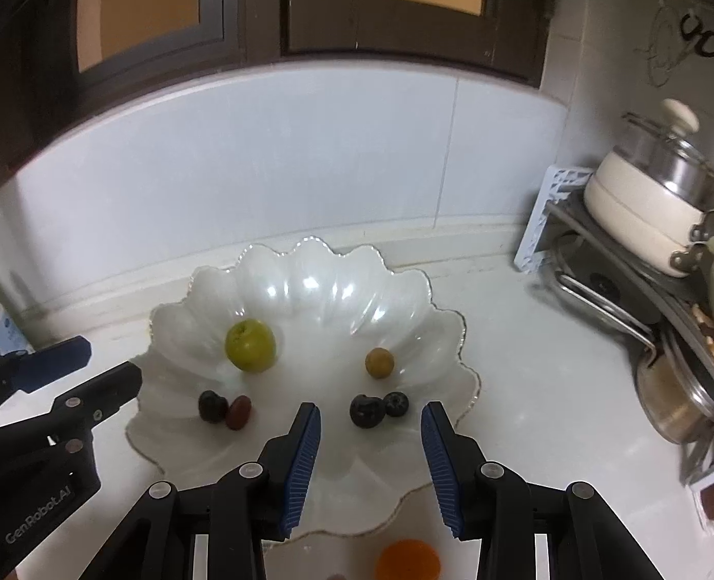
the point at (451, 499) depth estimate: 2.6 inches
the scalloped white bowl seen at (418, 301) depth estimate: 11.4 inches
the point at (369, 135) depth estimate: 12.0 inches
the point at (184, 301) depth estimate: 11.0 inches
